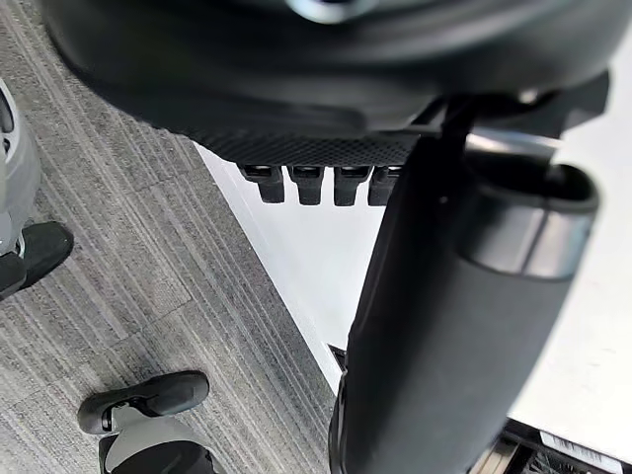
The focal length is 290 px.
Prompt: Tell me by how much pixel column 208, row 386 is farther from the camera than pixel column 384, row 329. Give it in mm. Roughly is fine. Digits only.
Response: 527

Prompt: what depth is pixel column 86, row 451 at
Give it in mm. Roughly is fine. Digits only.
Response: 486

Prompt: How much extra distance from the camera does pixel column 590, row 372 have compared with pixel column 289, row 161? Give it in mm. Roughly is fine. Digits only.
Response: 118

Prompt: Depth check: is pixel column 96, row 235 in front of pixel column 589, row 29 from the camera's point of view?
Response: No.

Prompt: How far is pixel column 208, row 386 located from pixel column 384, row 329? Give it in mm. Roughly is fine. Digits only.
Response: 637

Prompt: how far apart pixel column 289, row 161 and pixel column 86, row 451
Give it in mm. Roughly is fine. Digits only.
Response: 674

